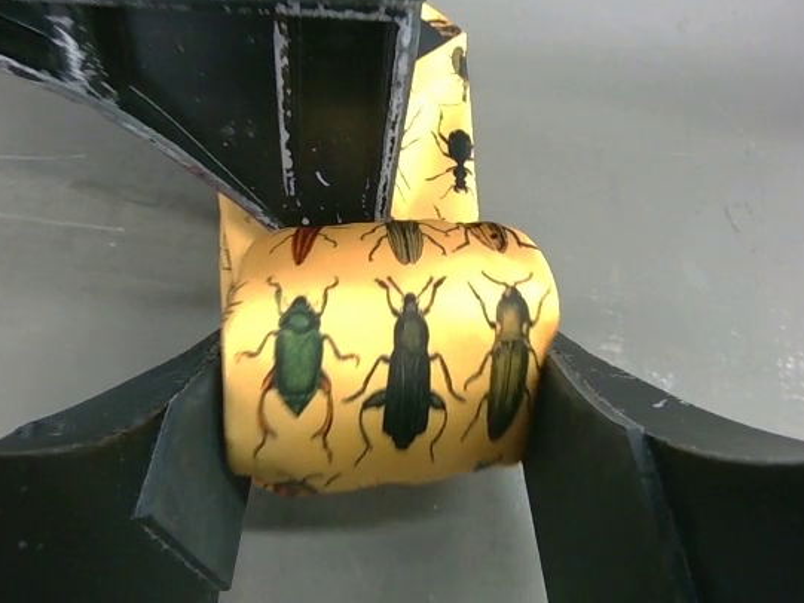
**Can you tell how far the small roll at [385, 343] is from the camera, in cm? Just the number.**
10.2

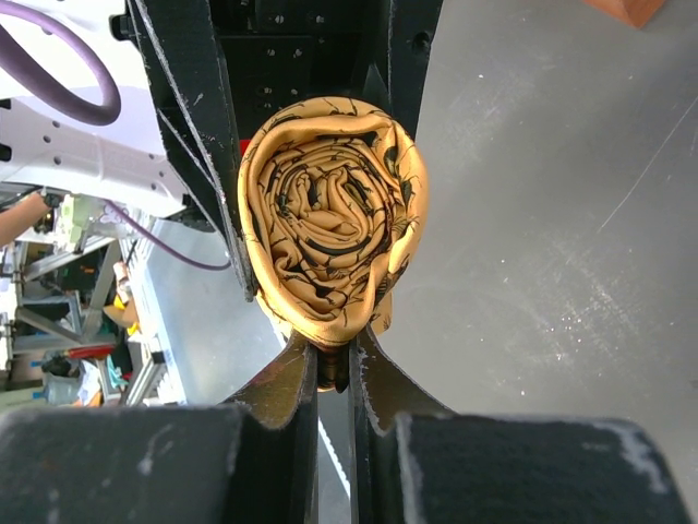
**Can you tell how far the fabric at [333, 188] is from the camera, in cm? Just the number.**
13.3

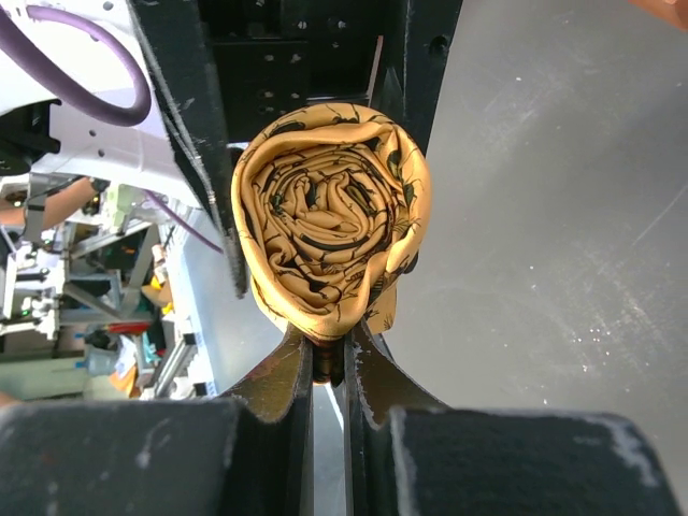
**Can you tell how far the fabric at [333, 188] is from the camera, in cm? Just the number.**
13.2

